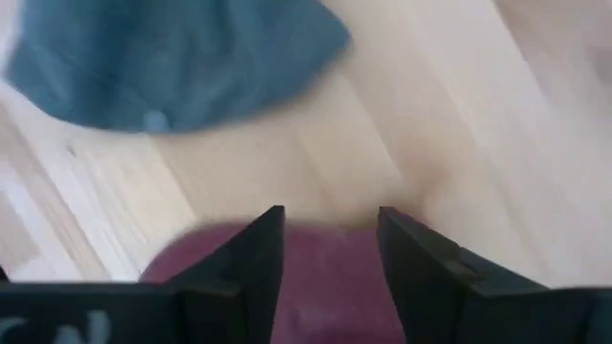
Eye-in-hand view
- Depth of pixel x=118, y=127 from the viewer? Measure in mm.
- 215 mm.
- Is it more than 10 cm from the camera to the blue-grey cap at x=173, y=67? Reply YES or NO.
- YES.
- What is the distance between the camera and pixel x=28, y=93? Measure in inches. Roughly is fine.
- 7 in.
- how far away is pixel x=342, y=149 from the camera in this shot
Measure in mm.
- 204 mm.
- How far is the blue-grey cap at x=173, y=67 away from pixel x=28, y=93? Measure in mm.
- 87 mm.
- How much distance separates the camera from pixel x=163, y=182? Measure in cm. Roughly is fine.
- 23 cm.
